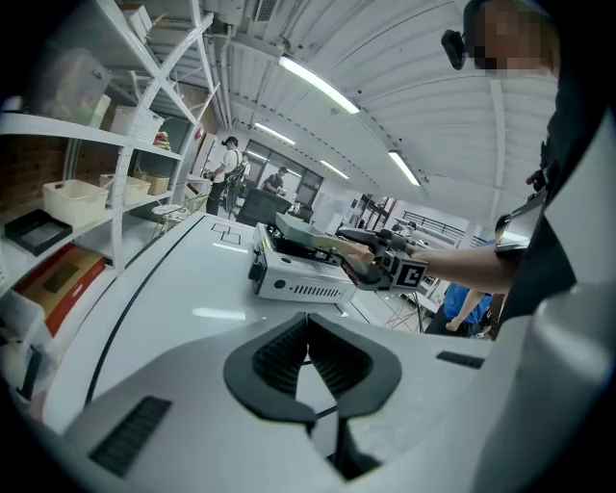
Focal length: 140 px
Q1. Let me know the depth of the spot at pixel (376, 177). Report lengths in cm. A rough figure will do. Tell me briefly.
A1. It's 420 cm away.

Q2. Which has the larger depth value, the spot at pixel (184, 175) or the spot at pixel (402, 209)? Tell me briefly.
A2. The spot at pixel (402, 209) is further.

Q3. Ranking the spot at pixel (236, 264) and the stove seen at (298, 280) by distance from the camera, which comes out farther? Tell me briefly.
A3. The spot at pixel (236, 264), by depth.

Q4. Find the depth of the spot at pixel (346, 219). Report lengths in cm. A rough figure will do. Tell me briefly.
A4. 488 cm.

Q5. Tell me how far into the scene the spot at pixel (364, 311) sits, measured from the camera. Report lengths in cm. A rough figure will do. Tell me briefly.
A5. About 40 cm from the camera.

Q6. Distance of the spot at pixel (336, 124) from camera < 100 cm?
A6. no

